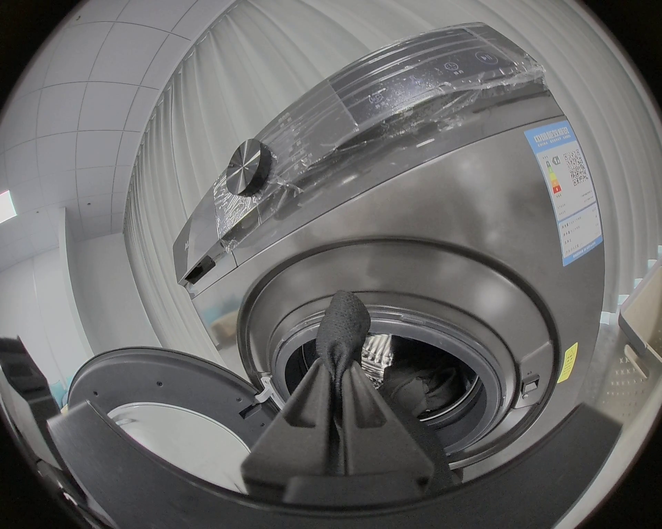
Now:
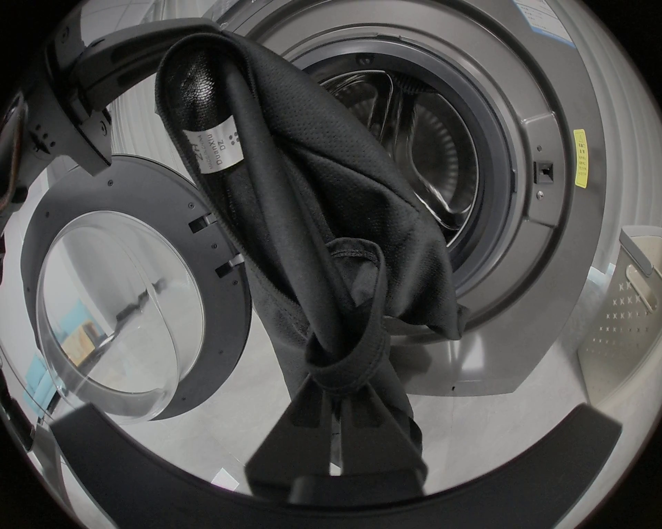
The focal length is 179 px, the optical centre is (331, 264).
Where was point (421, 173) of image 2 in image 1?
hidden
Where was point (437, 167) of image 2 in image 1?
hidden
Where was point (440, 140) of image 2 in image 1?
hidden
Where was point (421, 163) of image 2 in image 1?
hidden
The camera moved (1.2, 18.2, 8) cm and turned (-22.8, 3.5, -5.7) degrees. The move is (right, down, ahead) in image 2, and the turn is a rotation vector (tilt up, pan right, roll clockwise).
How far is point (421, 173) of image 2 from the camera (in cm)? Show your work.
Same point in image 1: hidden, so can't triangulate
Estimated depth ≈ 36.7 cm
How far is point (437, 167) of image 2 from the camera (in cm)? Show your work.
Same point in image 1: hidden, so can't triangulate
Estimated depth ≈ 35.6 cm
